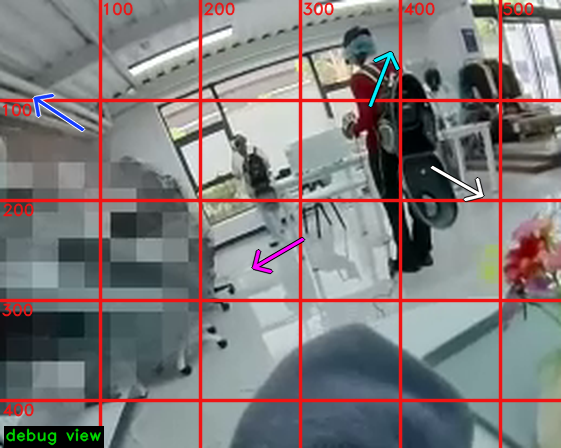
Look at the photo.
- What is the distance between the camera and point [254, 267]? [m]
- 3.34 meters.
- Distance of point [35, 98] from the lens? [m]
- 2.83 meters.
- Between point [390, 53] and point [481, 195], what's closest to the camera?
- Point [481, 195].
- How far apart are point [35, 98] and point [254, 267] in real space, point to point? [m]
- 2.72 meters.
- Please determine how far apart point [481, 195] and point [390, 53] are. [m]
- 2.64 meters.
